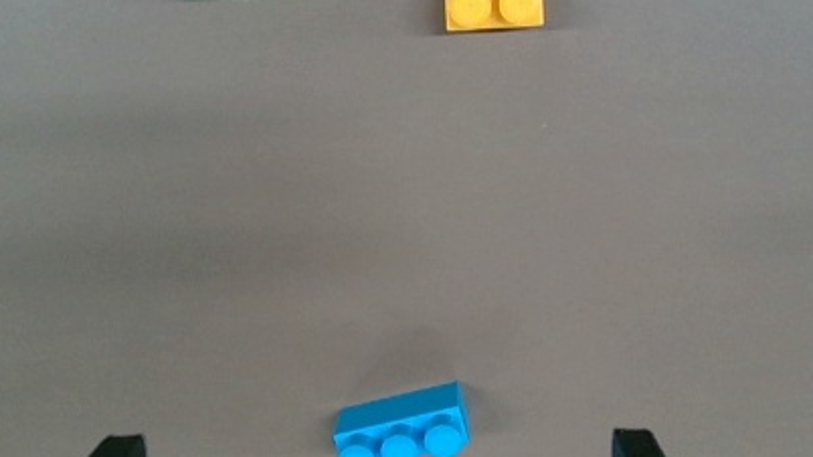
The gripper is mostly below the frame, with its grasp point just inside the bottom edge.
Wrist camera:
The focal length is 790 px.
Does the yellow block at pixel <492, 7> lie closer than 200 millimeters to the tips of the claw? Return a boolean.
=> false
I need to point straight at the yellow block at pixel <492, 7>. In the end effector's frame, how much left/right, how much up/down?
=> right by 48 millimeters; up by 124 millimeters
